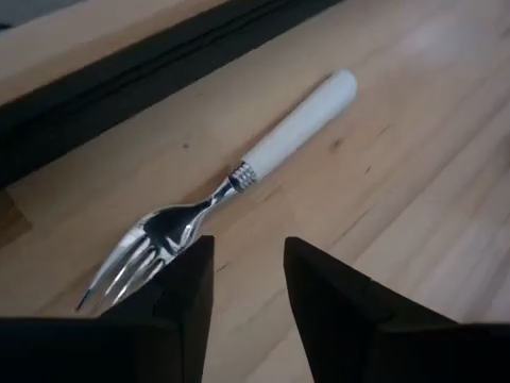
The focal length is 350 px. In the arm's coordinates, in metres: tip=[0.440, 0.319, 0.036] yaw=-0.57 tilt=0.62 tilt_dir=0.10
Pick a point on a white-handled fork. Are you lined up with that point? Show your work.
White-handled fork: pixel (162, 234)
Where the gripper would land if lowered straight down: (197, 241)
Offset right in the image ≈ -0.017 m
Offset up in the image ≈ 0.004 m
Image right, in the arm's axes = (cos(yaw), sin(yaw)) = (cos(-0.57), sin(-0.57)) = (0.842, -0.540)
Image up, in the arm's axes = (-sin(yaw), cos(yaw)) = (0.540, 0.842)
Move = offset right × image right + offset up × image up = -0.017 × (0.842, -0.540) + 0.004 × (0.540, 0.842) = (-0.012, 0.013) m
New position = tip + move = (0.440, 0.319) + (-0.012, 0.013) = (0.428, 0.332) m
Distance to move = √((-0.012)² + 0.013²) = 0.018 m
Lined up (within 0.02 m)? 0.018 < 0.02, so yes
